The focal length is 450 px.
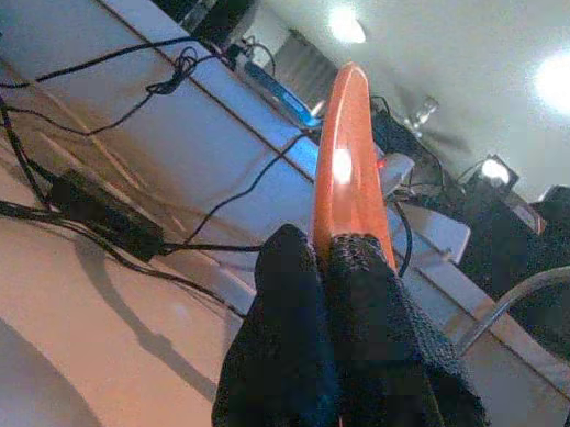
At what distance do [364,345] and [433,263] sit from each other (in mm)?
562

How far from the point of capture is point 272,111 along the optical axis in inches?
20.71

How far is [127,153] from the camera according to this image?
536 mm

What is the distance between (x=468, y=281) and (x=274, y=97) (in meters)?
0.37

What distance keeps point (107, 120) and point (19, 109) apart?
0.315 ft

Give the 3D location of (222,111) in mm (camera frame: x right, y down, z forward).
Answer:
(-76, -125, 539)

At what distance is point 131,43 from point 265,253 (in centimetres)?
50.3

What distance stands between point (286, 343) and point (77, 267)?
0.39m

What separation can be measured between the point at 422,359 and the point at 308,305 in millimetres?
18

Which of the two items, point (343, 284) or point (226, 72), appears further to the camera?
point (226, 72)

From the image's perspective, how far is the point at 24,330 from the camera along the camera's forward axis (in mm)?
281

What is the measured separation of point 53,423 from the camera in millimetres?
236

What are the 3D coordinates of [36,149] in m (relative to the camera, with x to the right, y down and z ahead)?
(-0.288, -0.074, 0.508)

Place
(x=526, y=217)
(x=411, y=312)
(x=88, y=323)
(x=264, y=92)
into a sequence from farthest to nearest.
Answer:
(x=526, y=217) > (x=264, y=92) > (x=88, y=323) > (x=411, y=312)

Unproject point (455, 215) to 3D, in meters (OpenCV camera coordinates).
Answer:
(0.231, 0.003, 0.592)

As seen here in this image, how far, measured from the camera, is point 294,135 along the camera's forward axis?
53.6 cm

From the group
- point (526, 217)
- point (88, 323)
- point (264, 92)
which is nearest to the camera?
point (88, 323)

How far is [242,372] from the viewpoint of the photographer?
0.207ft

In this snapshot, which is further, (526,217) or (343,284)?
(526,217)

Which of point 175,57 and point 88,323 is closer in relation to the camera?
point 88,323

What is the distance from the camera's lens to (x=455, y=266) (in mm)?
598

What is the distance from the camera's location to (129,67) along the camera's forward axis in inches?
20.36

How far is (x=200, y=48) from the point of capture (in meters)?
0.50
